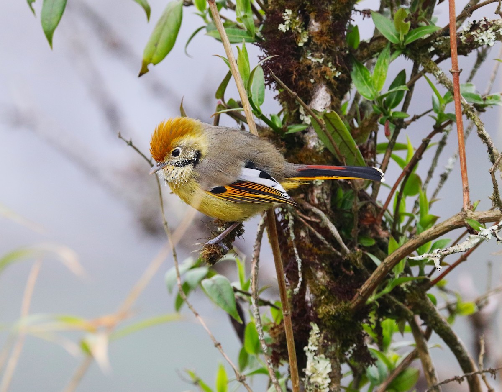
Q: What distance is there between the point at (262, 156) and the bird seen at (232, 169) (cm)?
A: 2.3 cm.
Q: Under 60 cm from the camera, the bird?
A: Yes.
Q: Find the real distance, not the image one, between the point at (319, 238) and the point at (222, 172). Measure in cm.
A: 7.4 cm.
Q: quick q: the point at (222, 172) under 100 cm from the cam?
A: Yes.
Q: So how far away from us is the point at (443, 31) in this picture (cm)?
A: 44.1 cm.
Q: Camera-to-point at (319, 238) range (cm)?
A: 44.6 cm.
